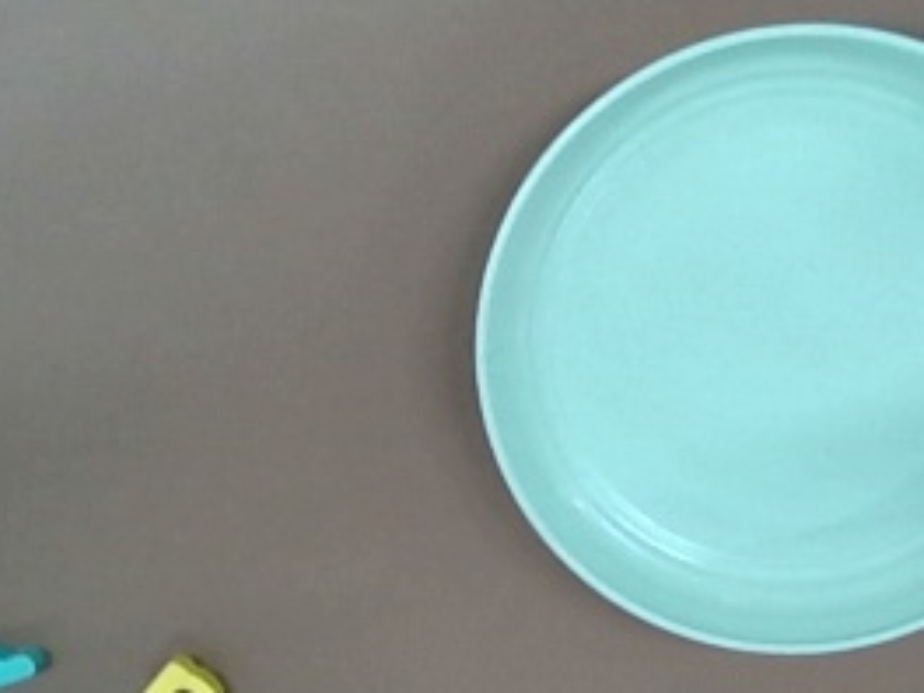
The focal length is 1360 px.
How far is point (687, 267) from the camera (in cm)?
42.2
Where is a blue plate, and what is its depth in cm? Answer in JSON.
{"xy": [803, 299], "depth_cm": 42.5}
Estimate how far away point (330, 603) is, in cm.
47.0
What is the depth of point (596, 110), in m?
0.387
